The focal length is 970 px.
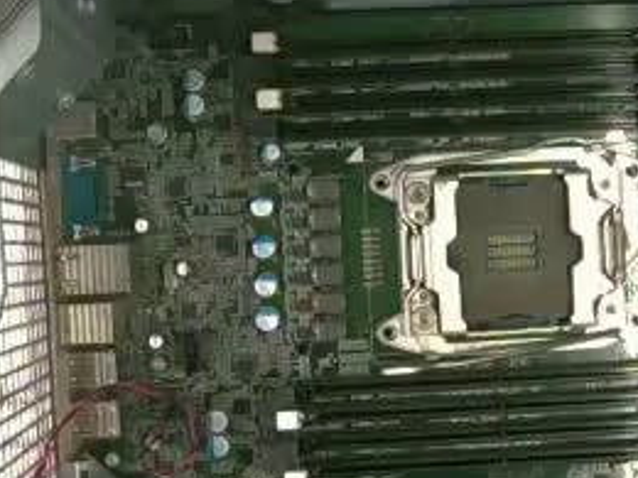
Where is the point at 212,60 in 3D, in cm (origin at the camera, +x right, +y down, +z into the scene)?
(-3.9, -6.6, 36.1)

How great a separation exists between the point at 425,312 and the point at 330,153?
6.9 centimetres

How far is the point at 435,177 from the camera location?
356 millimetres

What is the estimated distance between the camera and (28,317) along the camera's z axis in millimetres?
297

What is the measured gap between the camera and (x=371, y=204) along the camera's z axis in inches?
14.19

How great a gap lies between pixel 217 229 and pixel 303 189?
0.035m

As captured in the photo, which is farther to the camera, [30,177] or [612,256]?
[612,256]

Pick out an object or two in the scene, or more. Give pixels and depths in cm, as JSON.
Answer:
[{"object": "processor socket", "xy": [499, 256], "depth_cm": 35.8}]

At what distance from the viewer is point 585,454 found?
1.179 ft

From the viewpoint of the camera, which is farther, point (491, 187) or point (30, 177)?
point (491, 187)

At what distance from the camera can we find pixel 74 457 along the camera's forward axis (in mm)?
333

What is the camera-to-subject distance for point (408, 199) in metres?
0.358

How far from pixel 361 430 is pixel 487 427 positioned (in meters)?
0.047

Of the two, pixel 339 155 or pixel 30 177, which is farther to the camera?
pixel 339 155

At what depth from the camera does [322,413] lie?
35.4 cm

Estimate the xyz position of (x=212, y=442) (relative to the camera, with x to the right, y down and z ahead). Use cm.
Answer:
(-3.9, 7.6, 35.5)

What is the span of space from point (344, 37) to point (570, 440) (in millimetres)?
172

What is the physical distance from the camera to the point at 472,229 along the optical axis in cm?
35.9
